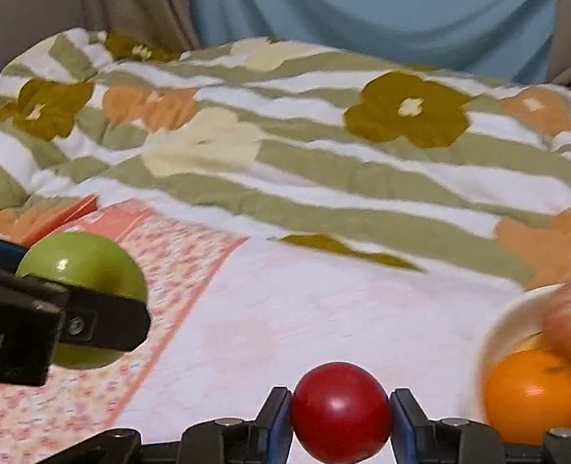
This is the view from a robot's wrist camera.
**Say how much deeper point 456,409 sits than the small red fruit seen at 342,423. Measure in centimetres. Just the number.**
16.5

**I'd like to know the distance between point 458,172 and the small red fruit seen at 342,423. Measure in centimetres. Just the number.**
75.7

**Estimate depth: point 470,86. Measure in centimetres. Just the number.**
109.9

